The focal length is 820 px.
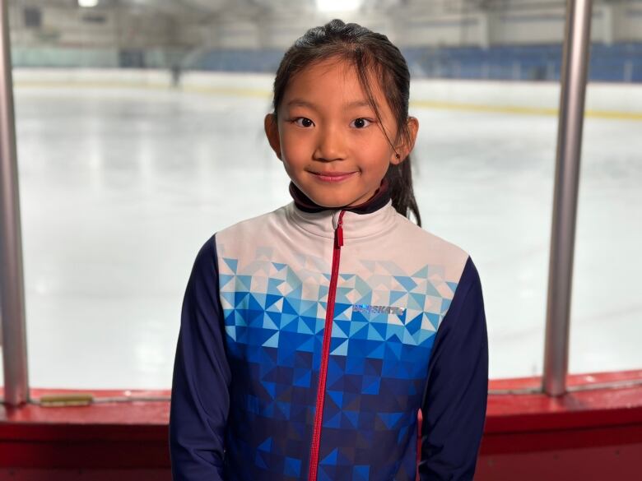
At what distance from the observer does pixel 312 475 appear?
89cm

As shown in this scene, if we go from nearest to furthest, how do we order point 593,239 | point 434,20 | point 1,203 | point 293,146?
1. point 293,146
2. point 1,203
3. point 593,239
4. point 434,20

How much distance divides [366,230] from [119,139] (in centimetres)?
613

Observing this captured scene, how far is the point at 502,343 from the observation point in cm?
242

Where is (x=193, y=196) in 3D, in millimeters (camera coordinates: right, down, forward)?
(-711, -249, 4582)

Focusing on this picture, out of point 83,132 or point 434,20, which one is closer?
point 83,132

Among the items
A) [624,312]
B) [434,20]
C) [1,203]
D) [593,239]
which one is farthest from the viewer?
[434,20]

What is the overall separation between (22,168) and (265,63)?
18.8 feet

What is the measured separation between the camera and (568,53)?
4.95 feet

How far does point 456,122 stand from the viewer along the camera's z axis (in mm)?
8367

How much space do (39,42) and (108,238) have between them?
6670 mm

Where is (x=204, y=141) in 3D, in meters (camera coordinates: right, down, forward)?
(-0.97, -0.83, 6.83)

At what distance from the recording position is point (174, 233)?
3.70 m

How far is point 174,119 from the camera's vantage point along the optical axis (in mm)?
8266

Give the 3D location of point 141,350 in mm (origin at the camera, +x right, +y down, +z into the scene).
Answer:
(-506, 310, 2303)

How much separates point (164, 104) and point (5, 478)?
27.9 ft

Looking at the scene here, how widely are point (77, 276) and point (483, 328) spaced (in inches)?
95.0

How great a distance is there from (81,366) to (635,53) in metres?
8.72

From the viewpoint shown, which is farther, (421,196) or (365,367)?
(421,196)

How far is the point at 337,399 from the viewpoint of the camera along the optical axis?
893 mm

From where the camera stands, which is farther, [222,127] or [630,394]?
[222,127]

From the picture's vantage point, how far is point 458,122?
844cm

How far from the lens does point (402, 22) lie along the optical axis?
35.4 feet
